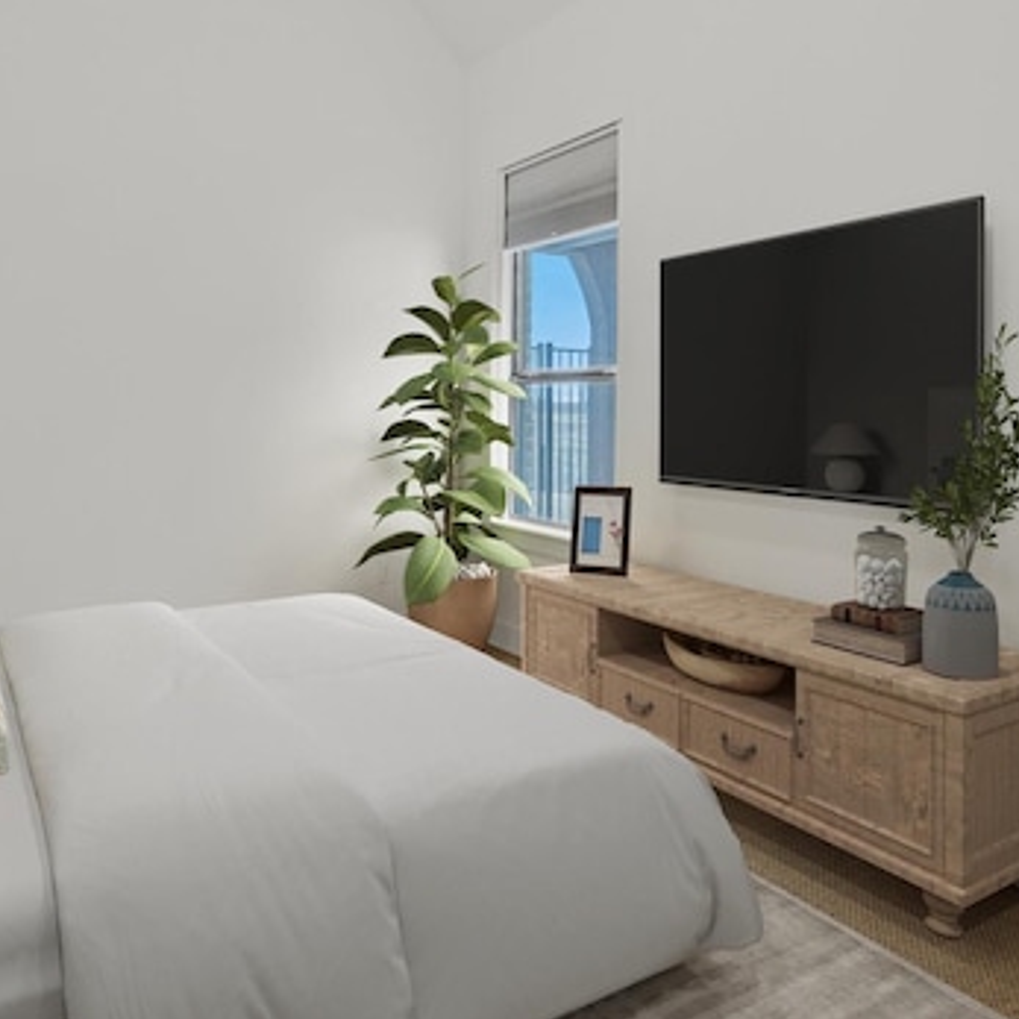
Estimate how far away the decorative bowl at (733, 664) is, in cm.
250.4
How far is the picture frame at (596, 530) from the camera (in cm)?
321.3
